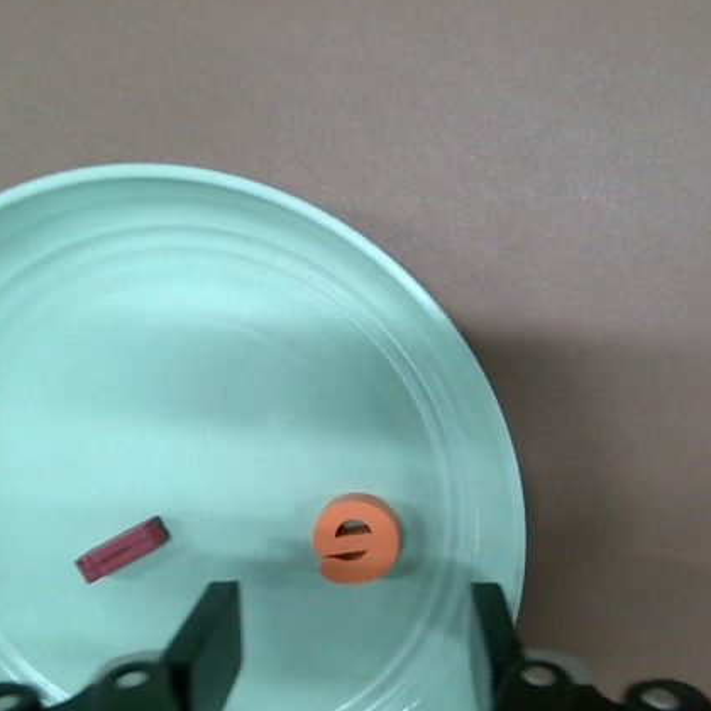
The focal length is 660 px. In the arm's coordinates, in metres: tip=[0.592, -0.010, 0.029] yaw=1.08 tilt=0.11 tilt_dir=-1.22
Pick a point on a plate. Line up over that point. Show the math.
Plate: at (115, 346)
Where the gripper would land: (365, 565)
Offset right in the picture ≈ -0.073 m
Offset up in the picture ≈ 0.064 m
Picture right, in the arm's axes = (cos(yaw), sin(yaw)) = (cos(1.08), sin(1.08)) = (0.471, 0.882)
Picture up, in the arm's axes = (-sin(yaw), cos(yaw)) = (-0.882, 0.471)
Move = offset right × picture right + offset up × picture up = -0.073 × (0.471, 0.882) + 0.064 × (-0.882, 0.471) = (-0.091, -0.034) m
Target = tip + move = (0.592, -0.010) + (-0.091, -0.034) = (0.501, -0.044) m
Length of the move = √((-0.091)² + (-0.034)²) = 0.097 m
Lined up already (within 0.02 m)? 0.097 ≥ 0.02, so no
